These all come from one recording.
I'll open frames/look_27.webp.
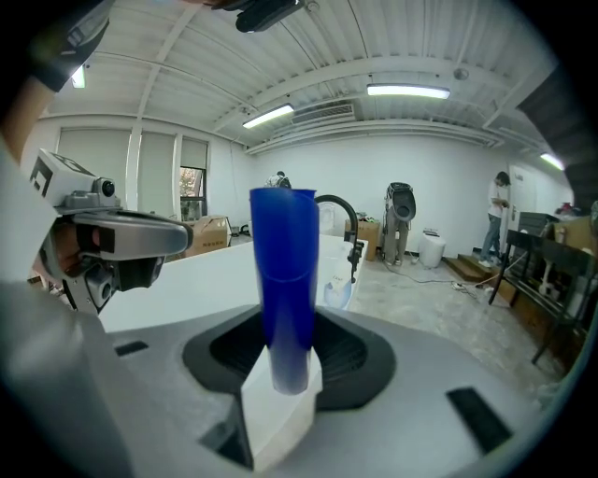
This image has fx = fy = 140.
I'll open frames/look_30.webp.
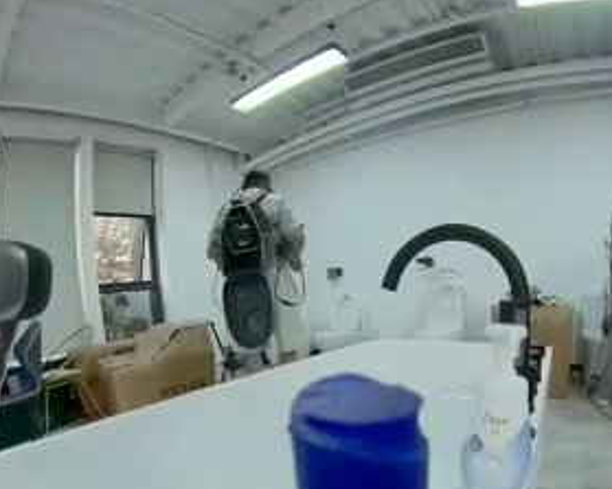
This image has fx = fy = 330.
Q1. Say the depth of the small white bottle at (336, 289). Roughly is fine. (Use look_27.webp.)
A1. Approx. 0.3 m

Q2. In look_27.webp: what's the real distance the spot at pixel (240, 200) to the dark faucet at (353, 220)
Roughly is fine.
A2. Approx. 3.9 m

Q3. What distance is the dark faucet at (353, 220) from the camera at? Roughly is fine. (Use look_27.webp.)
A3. Approx. 0.4 m

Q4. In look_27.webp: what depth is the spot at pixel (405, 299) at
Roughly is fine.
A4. Approx. 1.1 m

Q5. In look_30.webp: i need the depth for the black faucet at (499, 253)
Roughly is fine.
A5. Approx. 0.4 m

